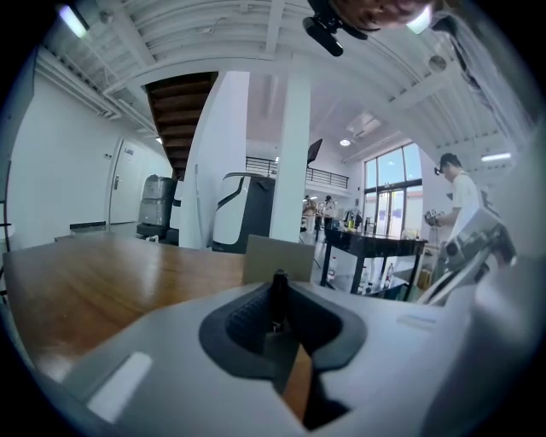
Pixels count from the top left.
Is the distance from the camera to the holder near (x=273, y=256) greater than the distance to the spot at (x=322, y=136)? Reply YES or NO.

NO

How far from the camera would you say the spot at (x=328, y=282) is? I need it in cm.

113.6 centimetres

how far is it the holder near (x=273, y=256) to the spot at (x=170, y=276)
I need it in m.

0.311 metres

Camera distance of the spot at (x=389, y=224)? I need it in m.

4.859 metres

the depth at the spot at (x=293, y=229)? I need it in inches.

37.0 inches

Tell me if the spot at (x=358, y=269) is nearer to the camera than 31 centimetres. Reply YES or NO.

NO

